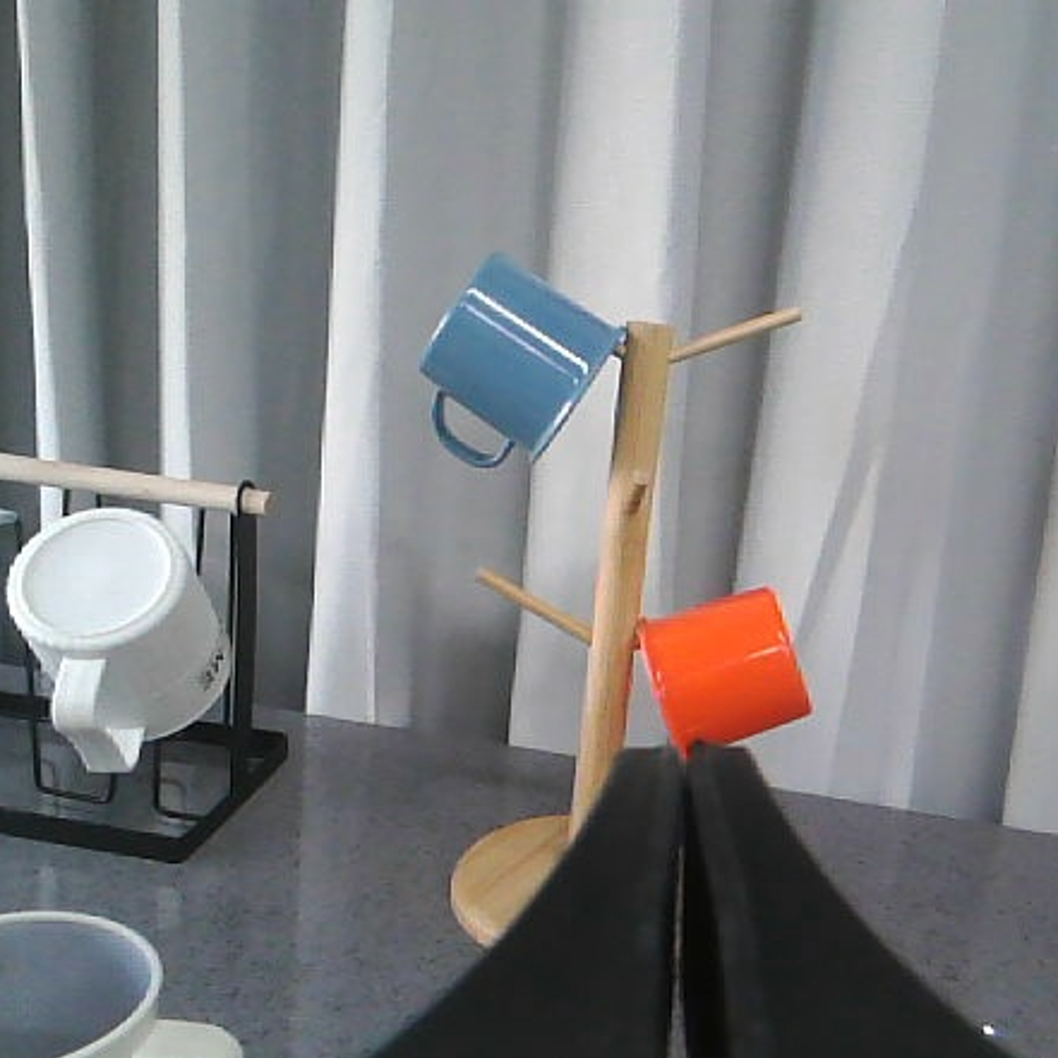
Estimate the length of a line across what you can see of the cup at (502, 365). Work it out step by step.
True span ≈ 6.6 cm
Edge pixels: (440, 321), (567, 411)
Apparent span = √((567 - 440)² + (411 - 321)²) = 156 px
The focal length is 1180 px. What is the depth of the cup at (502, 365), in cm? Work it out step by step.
Depth = focal length × true span / apparent span = 1180 × 6.6 / 156 = 49.9 cm
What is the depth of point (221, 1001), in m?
0.50
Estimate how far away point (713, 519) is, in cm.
73.5
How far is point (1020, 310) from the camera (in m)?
0.67
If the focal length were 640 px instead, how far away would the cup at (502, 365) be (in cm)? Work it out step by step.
Depth = focal length × true span / apparent span = 640 × 6.6 / 156 = 27.1 cm
